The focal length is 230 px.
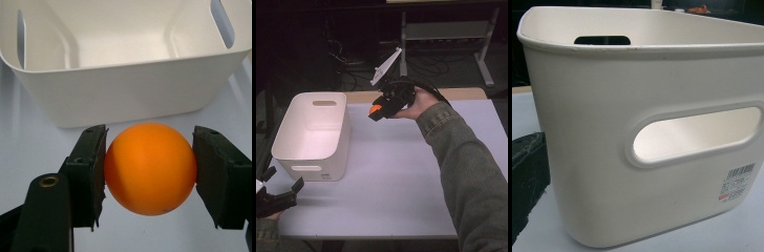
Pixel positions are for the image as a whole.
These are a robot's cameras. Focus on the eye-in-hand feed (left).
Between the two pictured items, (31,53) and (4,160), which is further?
(4,160)

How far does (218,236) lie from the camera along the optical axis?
0.954 ft

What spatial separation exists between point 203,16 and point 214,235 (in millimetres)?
307

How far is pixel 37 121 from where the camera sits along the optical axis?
1.107 feet

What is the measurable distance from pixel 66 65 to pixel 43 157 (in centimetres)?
15.6

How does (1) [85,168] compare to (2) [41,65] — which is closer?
(1) [85,168]

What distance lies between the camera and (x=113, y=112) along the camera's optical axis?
29.8cm

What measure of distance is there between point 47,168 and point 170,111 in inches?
7.44

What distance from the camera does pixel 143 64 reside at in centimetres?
20.6

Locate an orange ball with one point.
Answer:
[150, 168]

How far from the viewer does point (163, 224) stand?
0.293 meters

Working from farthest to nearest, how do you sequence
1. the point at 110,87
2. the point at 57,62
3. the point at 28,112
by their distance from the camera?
the point at 57,62 → the point at 28,112 → the point at 110,87

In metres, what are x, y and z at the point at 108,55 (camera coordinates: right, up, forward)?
(-0.029, 0.121, 0.389)

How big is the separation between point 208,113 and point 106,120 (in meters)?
0.163

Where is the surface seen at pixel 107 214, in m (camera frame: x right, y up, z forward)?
(-0.024, -0.114, 0.293)

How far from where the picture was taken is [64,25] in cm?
36.4

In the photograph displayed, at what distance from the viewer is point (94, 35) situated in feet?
1.275

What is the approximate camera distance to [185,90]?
0.274 meters
